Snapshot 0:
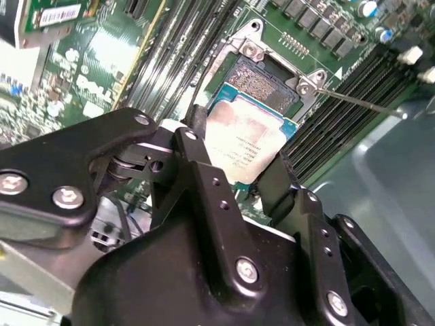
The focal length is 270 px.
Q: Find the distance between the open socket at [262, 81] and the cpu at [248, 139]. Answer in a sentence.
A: The open socket at [262, 81] and the cpu at [248, 139] sit about 6.1 centimeters from each other.
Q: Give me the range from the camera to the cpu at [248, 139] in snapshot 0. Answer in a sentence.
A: The camera is separated from the cpu at [248, 139] in snapshot 0 by 14.6 centimeters.
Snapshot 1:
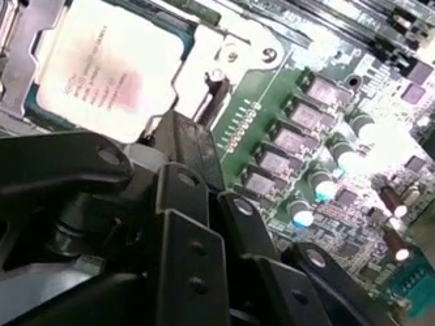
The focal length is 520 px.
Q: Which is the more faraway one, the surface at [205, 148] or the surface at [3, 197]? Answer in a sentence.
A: Comparing the surface at [205, 148] with the surface at [3, 197], the object at greater depth is the surface at [205, 148].
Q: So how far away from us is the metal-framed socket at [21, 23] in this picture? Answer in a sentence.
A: The distance from the camera to the metal-framed socket at [21, 23] is 16.1 centimeters.
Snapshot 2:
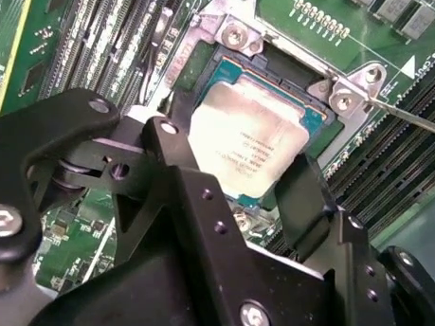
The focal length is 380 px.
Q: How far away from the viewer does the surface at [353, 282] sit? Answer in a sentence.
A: The camera is separated from the surface at [353, 282] by 8.9 centimeters.
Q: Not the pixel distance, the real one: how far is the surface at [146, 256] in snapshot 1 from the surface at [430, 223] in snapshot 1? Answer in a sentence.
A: The surface at [146, 256] in snapshot 1 and the surface at [430, 223] in snapshot 1 are 15.9 centimeters apart.
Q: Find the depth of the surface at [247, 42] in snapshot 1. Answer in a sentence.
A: The surface at [247, 42] in snapshot 1 lies at roughly 17.6 centimeters from the camera.
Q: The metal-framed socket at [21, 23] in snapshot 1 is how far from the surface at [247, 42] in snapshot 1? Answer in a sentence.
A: The direct distance between the surface at [247, 42] in snapshot 1 and the metal-framed socket at [21, 23] in snapshot 1 works out to 7.4 centimeters.
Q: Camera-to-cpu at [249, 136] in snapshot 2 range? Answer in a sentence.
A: The distance from the camera to the cpu at [249, 136] in snapshot 2 is 14.5 centimeters.
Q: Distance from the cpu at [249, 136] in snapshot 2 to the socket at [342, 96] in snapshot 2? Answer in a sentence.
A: Going straight from the socket at [342, 96] in snapshot 2 to the cpu at [249, 136] in snapshot 2 covers 3.7 centimeters.
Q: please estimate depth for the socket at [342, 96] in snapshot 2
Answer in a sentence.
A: The camera sees the socket at [342, 96] in snapshot 2 at a depth of 13.6 centimeters.
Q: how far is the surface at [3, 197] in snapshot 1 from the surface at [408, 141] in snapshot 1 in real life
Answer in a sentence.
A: The straight-line distance between the surface at [408, 141] in snapshot 1 and the surface at [3, 197] in snapshot 1 is 16.2 centimeters.
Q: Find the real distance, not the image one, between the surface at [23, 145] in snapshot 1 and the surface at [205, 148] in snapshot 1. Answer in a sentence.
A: From the surface at [23, 145] in snapshot 1 to the surface at [205, 148] in snapshot 1 it is 6.5 centimeters.
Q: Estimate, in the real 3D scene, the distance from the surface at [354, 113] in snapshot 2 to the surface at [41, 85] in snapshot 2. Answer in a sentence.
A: The distance from the surface at [354, 113] in snapshot 2 to the surface at [41, 85] in snapshot 2 is 11.8 centimeters.
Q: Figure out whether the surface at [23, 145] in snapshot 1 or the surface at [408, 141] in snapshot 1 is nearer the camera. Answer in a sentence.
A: Of the two, the surface at [408, 141] in snapshot 1 and the surface at [23, 145] in snapshot 1, the one nearest the camera is the surface at [23, 145] in snapshot 1.
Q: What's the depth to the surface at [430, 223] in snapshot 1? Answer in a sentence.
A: The camera is separated from the surface at [430, 223] in snapshot 1 by 21.9 centimeters.
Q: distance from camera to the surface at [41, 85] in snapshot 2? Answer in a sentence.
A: The distance between the lens and the surface at [41, 85] in snapshot 2 is 13.8 centimeters.
